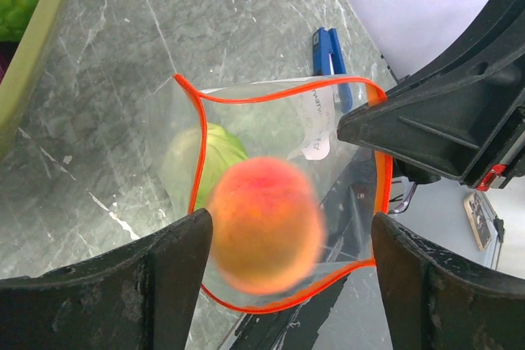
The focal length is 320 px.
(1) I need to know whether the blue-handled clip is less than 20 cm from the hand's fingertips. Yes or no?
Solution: no
